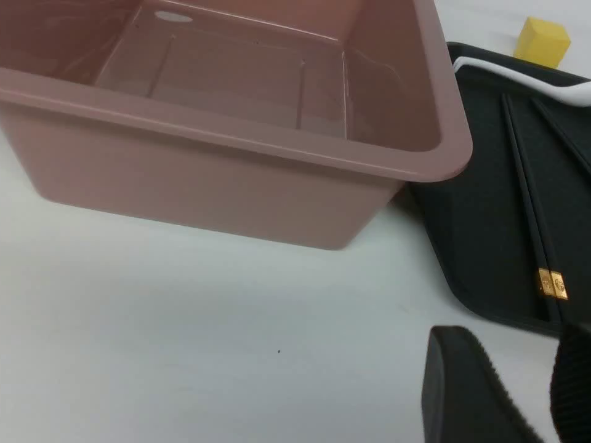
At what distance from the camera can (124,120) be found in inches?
7.95

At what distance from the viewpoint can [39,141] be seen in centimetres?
23.3

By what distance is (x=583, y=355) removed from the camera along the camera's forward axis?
10.3cm

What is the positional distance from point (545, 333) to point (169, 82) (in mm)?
275

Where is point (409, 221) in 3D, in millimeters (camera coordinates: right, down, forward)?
(68, 0, 331)

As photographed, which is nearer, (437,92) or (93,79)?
(437,92)

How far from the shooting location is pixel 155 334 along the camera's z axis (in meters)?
0.24

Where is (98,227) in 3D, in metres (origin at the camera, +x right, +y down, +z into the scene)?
(-0.097, 0.003, 0.274)

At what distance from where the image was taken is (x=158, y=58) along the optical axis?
391 mm

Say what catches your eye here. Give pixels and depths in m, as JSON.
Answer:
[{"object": "bin", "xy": [210, 165], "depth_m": 0.237}]

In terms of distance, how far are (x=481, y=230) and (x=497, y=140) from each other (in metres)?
0.11

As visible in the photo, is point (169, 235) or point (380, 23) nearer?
point (169, 235)

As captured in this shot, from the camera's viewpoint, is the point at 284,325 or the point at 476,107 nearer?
the point at 284,325

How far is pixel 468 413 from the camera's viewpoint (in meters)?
0.09

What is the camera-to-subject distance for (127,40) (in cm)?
39.6

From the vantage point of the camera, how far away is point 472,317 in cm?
28.9

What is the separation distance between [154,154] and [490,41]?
426mm

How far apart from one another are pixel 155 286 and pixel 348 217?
0.10m
